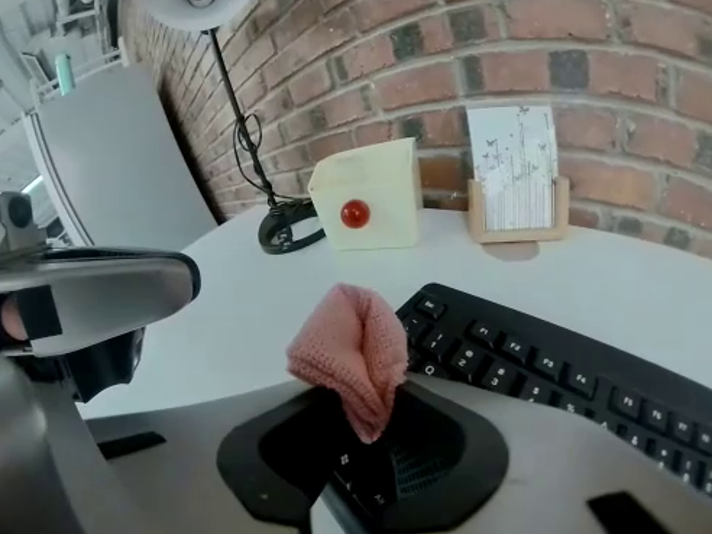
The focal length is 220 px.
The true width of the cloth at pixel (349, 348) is 0.05 m.
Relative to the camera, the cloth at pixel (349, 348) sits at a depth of 0.09 m.
